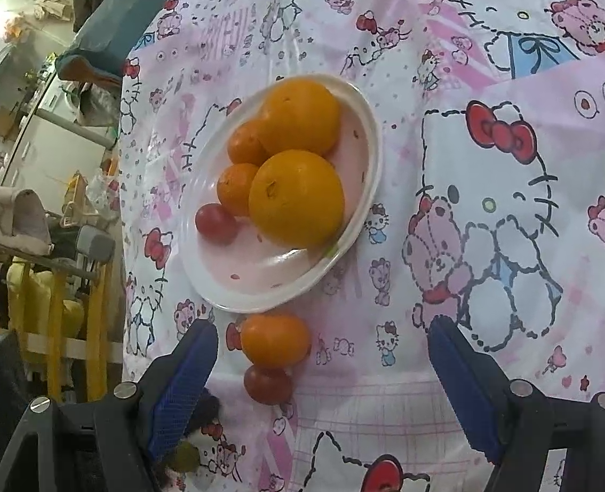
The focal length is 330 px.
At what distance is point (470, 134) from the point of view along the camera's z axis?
0.519 feet

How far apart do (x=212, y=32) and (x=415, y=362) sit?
0.478 meters

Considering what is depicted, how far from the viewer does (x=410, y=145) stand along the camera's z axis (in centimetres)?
19.2

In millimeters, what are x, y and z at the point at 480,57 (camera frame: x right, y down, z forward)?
(115, -122, 165)

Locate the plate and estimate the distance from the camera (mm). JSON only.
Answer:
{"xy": [281, 295], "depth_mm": 202}

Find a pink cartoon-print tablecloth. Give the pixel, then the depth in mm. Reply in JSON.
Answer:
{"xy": [549, 201], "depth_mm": 136}

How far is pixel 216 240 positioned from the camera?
0.274 m

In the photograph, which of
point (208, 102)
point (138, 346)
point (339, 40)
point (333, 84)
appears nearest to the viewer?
point (333, 84)

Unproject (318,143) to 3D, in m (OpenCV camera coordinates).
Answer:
(0.010, -0.069, 0.216)

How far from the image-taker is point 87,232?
5.625 feet

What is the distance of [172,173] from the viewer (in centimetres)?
34.6

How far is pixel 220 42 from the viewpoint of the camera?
1.240ft

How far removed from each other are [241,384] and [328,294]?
9.9cm

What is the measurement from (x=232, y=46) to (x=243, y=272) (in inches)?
11.97

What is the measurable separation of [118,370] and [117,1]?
4.858ft

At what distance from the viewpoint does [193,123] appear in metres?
0.355

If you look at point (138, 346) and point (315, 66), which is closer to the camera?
point (315, 66)

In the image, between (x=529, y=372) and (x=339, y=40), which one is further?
(x=339, y=40)

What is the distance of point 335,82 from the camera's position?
227mm
